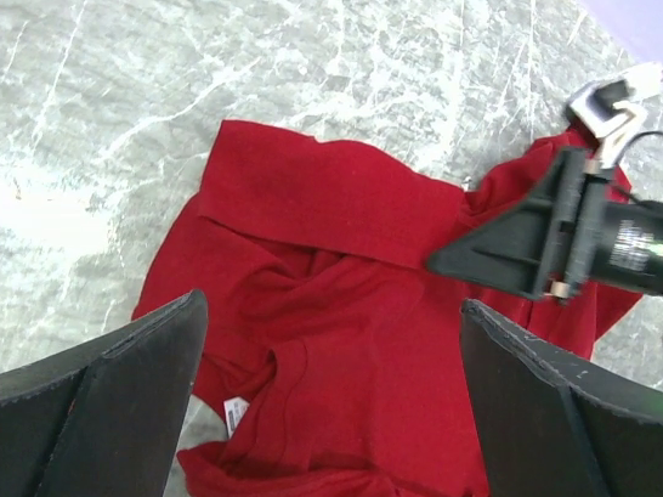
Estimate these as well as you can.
[request] Please determine whether the spot at pixel (596, 174) is closer to the camera than the spot at pixel (475, 49). True or false?
[reply] True.
[request] Please determine whether the spot at pixel (607, 312) is closer to the camera than the spot at pixel (281, 182). True or false?
[reply] False.
[request] Please determine whether the spot at pixel (277, 201) is closer to the camera than the spot at pixel (583, 402). True or false?
[reply] False.
[request] Can you tell how far the spot at pixel (188, 77) is from the camera? Roughly is fine.
[reply] I'd say 314 millimetres.
[request] How far is the spot at pixel (188, 77) to the spot at pixel (596, 174)? Roughly is fine.
[reply] The distance is about 268 millimetres.
